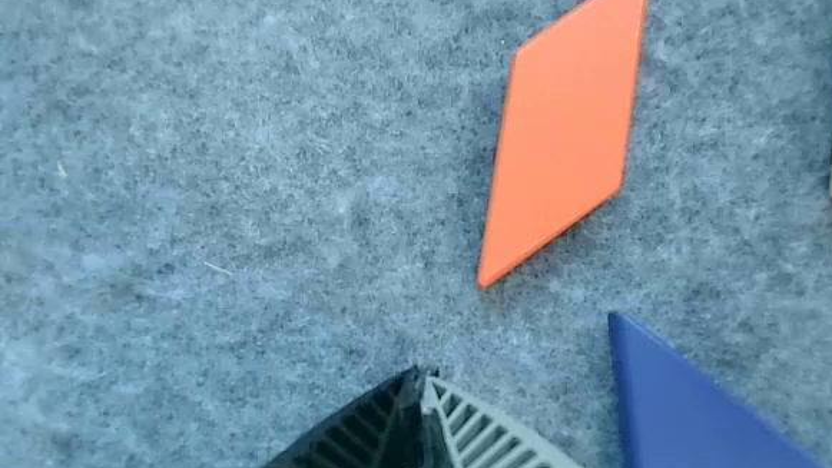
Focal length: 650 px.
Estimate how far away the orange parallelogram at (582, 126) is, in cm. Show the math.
Physical size ≈ 2.4 cm
Endpoints: (503, 114), (628, 133)
Apparent size = √((628 - 503)² + (133 - 114)²) = 126 px
Depth = focal length × physical size / apparent size = 650 × 2.4 / 126 = 12.4 cm
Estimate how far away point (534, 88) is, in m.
0.126
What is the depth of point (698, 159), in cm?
13.4
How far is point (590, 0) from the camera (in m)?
0.128
